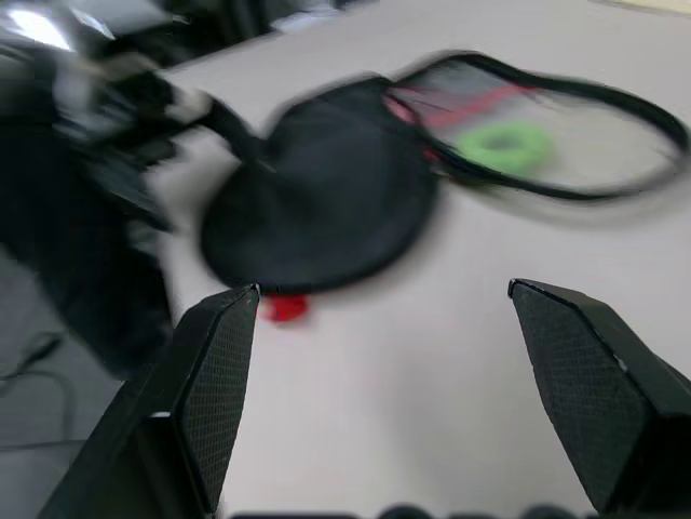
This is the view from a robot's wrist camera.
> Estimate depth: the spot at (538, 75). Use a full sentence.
As far as I can tell, the spot at (538, 75) is 38.6 cm from the camera.
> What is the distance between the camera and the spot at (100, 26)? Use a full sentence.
Seen from the camera, the spot at (100, 26) lies at a depth of 25.4 cm.
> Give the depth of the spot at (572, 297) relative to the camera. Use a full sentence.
The estimated depth of the spot at (572, 297) from the camera is 8.2 cm.
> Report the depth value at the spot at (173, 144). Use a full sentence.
From the viewpoint of this photo, the spot at (173, 144) is 30.3 cm away.
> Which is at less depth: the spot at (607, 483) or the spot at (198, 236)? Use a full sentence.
In the depth comparison of the spot at (607, 483) and the spot at (198, 236), the closer one is the spot at (607, 483).
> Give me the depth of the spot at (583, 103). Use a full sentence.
Looking through the camera, the spot at (583, 103) is about 35.5 cm away.
